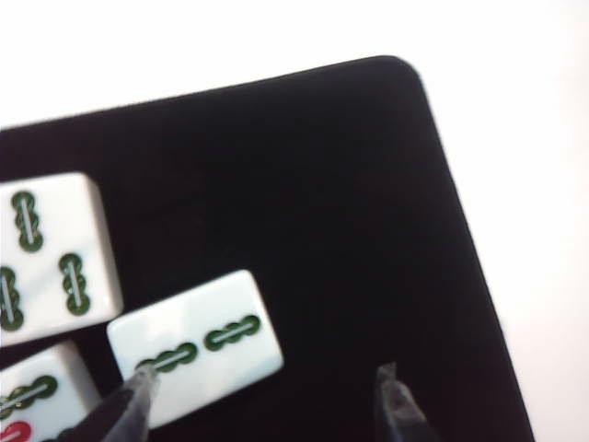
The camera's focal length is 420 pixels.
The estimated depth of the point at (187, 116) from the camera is 159 millimetres.
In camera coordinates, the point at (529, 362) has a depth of 177 millimetres.
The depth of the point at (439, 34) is 189 millimetres.
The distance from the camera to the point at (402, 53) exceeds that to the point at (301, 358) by 30 millimetres.
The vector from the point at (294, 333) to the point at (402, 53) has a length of 128 millimetres.
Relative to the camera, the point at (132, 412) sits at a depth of 86 millimetres.
